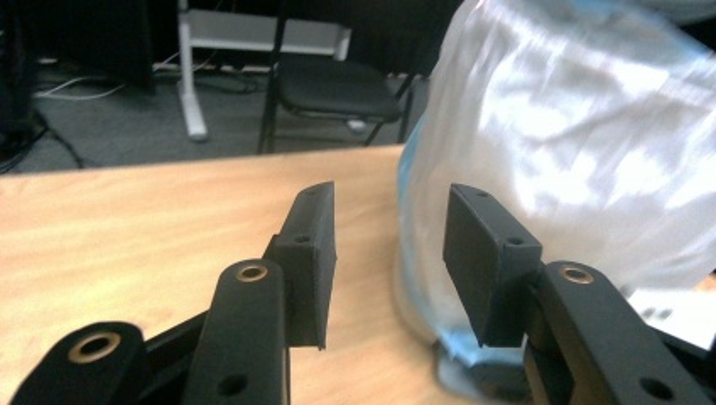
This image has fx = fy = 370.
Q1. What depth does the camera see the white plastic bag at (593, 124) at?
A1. 15.8 cm

